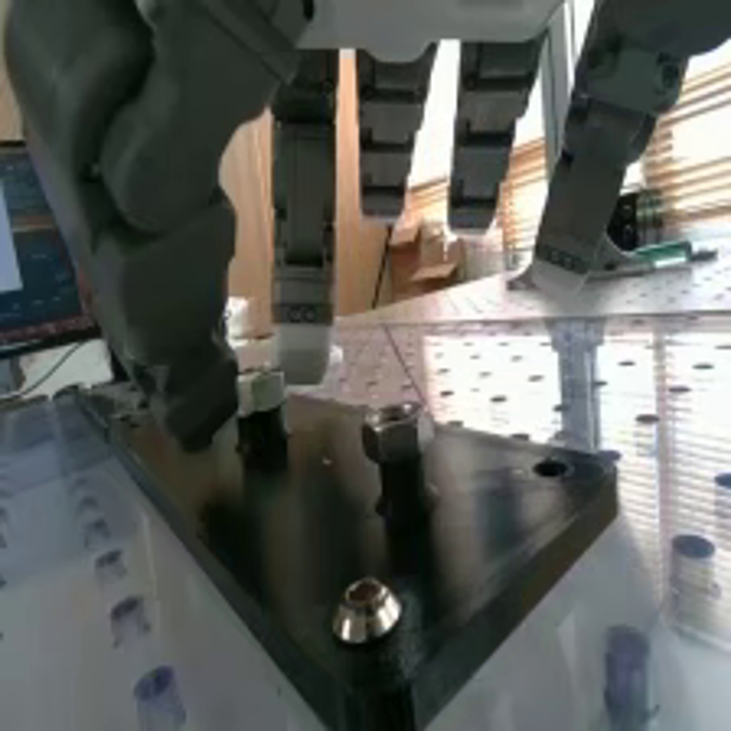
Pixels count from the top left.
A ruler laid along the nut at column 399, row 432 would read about 14 millimeters.
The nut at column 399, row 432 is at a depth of 85 millimeters.
